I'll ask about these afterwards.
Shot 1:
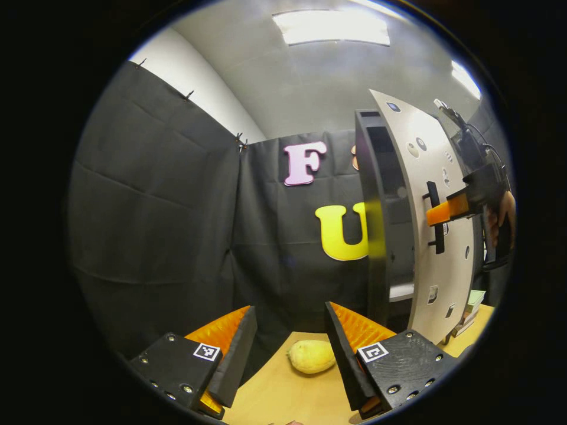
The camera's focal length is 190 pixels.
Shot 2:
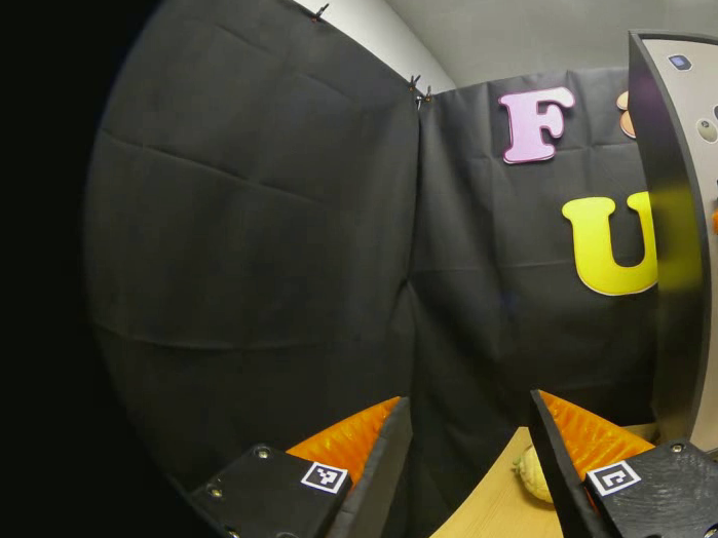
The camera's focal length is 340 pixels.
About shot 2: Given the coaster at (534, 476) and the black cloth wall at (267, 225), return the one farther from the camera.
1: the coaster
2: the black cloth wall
2
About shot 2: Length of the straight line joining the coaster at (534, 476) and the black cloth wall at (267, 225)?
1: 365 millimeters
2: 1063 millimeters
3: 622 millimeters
2
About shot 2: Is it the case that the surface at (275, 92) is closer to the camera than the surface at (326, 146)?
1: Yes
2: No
1
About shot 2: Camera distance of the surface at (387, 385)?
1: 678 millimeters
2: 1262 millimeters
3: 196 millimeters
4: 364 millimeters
2
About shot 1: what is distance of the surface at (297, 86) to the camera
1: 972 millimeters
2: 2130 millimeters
2
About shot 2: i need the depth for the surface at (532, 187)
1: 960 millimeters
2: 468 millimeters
1
